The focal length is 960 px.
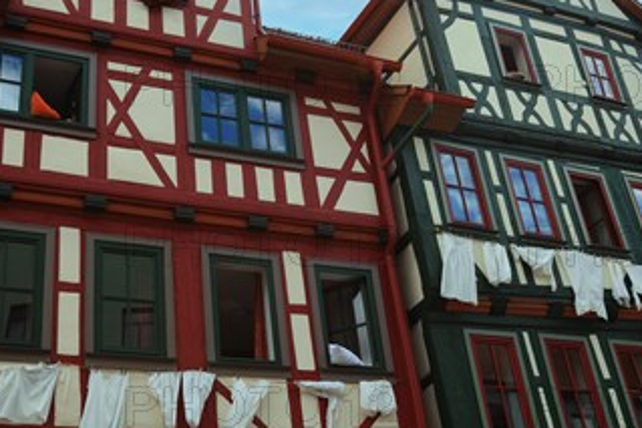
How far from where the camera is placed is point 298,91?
16.1 meters

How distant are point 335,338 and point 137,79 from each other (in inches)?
200

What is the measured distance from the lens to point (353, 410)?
1351 cm

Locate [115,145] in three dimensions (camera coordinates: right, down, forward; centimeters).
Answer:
(-299, -100, 1388)

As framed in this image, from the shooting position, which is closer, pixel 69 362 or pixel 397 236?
pixel 69 362

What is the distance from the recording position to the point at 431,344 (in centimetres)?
1458

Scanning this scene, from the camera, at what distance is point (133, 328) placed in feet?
41.7

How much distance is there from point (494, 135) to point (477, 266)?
124 inches

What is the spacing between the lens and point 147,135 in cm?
1422

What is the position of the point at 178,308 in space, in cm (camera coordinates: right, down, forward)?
(-193, 127, 1304)

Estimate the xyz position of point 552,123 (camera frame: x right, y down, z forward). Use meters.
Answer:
(4.55, -1.78, 18.69)

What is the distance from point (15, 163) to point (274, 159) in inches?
158

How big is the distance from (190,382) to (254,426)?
106cm

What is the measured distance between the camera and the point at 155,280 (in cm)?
1319

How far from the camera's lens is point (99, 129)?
13.9 metres

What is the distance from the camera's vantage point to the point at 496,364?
15.1m

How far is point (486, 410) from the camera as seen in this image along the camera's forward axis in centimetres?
1436

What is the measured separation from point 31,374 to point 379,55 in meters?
10.9

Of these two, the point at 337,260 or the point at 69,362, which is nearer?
the point at 69,362

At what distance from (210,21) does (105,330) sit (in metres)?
5.93

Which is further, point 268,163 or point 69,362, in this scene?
point 268,163
